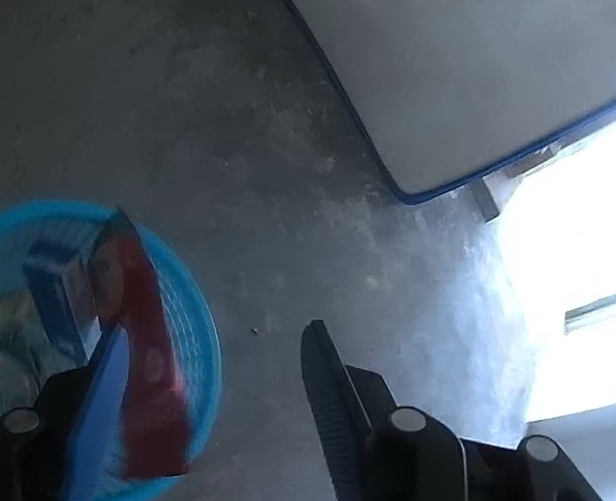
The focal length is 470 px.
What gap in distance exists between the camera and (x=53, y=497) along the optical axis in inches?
2.45

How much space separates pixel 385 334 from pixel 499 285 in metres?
0.792

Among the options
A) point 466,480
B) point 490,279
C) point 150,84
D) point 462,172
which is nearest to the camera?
point 466,480

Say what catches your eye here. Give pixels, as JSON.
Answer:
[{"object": "red snack wrapper", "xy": [142, 343]}, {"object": "blue carton", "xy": [55, 283]}]

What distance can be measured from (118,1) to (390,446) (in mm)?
891

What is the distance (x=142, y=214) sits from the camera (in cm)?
64.2

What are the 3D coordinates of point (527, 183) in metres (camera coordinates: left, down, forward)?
(-1.105, -0.309, 2.134)

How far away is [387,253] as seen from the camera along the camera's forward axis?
42.35 inches

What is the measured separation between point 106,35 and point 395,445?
0.809 meters

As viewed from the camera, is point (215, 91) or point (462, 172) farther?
point (462, 172)

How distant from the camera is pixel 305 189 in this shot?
3.053 ft

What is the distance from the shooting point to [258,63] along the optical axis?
3.162 ft

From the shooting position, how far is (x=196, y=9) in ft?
2.881

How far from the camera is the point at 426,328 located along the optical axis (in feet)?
3.624

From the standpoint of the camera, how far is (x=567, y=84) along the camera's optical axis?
896 millimetres

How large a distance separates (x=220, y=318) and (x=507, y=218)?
1576mm

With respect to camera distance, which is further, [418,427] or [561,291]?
[561,291]

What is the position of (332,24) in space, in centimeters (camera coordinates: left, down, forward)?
(-8.3, -57.9, 111.4)
